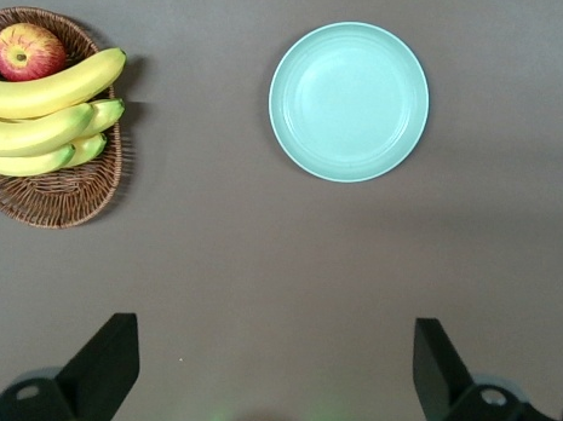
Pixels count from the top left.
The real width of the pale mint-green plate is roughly 199 millimetres.
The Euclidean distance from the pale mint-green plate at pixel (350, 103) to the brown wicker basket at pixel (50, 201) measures 422 millimetres.
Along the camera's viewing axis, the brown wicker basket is 627 millimetres out.
